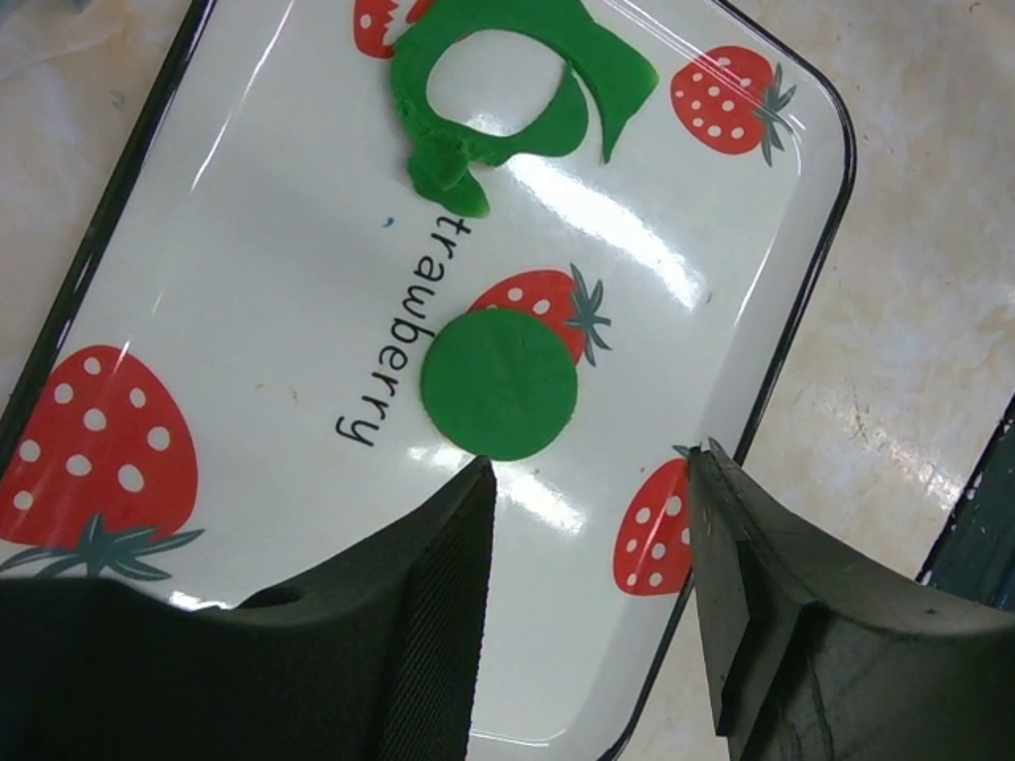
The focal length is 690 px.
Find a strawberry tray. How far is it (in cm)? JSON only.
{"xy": [400, 167], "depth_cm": 26.0}
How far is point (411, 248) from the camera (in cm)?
26.5
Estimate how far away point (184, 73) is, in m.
0.229
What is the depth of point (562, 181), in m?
0.285
